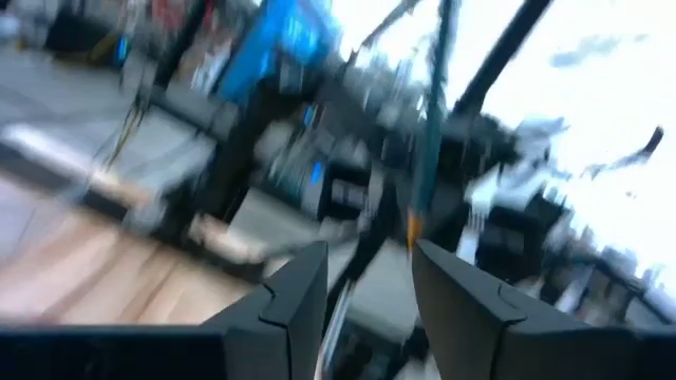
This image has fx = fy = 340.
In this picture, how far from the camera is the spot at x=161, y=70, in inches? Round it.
44 in
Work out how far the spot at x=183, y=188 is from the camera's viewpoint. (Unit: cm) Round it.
66 cm
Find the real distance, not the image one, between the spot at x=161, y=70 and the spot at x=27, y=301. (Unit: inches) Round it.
35 in
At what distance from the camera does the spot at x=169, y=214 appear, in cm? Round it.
67 cm
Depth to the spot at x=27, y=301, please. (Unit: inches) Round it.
17 in
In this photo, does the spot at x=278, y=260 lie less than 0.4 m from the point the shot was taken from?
No
